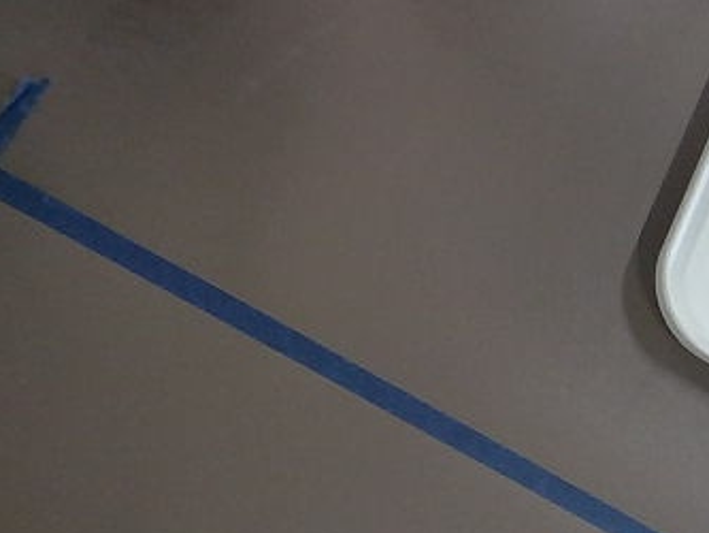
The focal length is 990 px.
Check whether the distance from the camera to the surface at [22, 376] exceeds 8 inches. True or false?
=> true
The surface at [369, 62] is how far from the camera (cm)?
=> Maybe 39.7 centimetres.
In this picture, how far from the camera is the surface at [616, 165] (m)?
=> It's about 0.408 metres away.
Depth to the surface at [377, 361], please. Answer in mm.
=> It's roughly 368 millimetres from the lens.
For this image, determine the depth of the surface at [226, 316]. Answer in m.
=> About 0.361 metres from the camera.
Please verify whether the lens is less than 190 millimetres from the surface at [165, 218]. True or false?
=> false
